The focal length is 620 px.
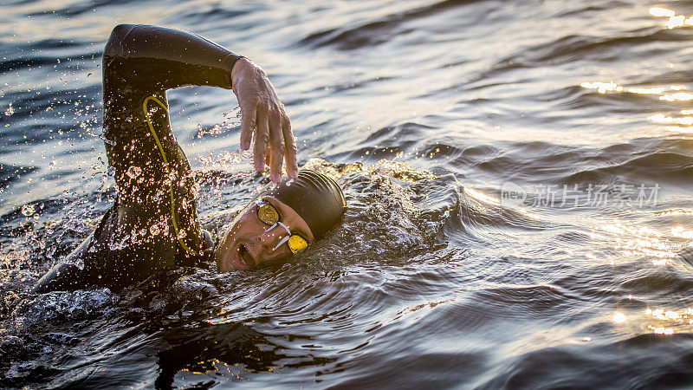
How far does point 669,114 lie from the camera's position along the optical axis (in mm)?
6566

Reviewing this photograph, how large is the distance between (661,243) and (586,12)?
7816 mm

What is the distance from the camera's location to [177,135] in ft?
25.3

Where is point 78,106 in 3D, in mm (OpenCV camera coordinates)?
(-3549, -1175, 8242)

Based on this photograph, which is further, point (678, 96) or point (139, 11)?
point (139, 11)

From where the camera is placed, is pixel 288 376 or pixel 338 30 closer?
pixel 288 376

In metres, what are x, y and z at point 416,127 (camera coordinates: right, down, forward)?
(0.82, -0.79, 7.34)

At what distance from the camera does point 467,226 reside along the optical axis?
4.88m

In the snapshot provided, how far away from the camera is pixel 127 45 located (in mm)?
3762

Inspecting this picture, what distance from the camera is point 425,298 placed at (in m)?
3.68

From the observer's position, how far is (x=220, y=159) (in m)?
6.95

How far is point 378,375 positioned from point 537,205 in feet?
9.38

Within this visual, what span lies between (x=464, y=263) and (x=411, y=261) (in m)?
0.39

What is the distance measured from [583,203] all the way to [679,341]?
234 centimetres

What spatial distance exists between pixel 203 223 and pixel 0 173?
8.36 feet

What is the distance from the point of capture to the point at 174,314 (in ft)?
12.4

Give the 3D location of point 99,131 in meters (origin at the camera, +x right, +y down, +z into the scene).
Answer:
(-3.10, -0.80, 7.82)

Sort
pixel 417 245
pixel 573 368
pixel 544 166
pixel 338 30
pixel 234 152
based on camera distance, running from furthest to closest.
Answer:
1. pixel 338 30
2. pixel 234 152
3. pixel 544 166
4. pixel 417 245
5. pixel 573 368

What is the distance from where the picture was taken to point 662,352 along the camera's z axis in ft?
9.20

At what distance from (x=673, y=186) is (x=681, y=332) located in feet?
8.53

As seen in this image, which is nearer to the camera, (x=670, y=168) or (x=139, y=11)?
(x=670, y=168)

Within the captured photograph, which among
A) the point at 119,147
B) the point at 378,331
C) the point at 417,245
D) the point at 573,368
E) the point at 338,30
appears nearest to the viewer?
the point at 573,368

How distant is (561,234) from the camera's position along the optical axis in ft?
14.7
